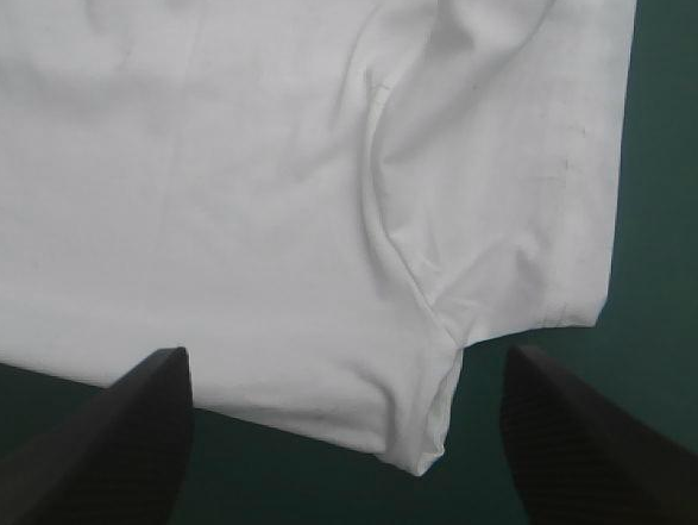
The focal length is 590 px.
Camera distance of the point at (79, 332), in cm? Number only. 29.9
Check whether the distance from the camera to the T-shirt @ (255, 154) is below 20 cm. nope
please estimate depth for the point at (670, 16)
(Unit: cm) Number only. 25.3
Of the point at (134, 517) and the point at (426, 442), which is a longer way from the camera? point at (426, 442)
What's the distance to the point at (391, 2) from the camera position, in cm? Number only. 27.1
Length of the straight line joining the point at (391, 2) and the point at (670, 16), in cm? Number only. 12.0
